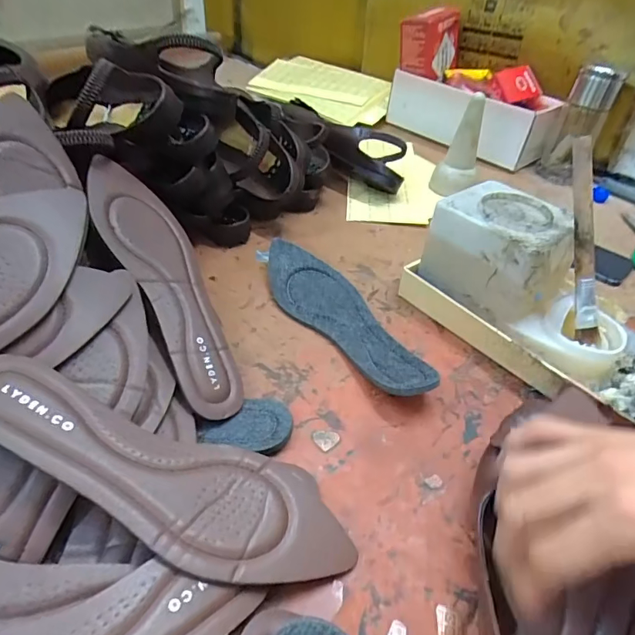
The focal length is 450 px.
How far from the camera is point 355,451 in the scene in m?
0.358

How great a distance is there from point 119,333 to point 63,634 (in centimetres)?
18.4

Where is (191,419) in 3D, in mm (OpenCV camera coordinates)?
(-96, 78, 346)

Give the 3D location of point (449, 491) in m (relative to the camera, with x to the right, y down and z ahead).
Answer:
(0.099, 0.130, 0.338)

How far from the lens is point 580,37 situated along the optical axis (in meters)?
0.779

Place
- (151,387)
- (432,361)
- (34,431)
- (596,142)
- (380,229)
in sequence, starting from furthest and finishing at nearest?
(596,142), (380,229), (432,361), (151,387), (34,431)

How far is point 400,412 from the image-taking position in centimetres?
38.9

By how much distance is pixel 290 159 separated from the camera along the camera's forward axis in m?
0.541

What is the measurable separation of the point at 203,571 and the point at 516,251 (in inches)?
13.29

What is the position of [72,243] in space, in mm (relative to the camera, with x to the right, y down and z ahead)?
(-178, -54, 330)

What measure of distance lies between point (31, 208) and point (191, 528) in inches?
9.65

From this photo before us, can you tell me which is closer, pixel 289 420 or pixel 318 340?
pixel 289 420

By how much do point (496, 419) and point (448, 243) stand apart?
0.177m

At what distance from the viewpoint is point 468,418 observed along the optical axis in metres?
0.392

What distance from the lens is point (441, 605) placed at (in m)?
0.279

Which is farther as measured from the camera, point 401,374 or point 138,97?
point 138,97

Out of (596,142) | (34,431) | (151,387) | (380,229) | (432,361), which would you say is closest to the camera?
(34,431)

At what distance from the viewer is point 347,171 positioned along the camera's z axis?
67.8 centimetres

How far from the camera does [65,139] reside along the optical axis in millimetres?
374

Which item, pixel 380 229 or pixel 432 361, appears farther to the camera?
pixel 380 229

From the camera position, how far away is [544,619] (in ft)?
0.758
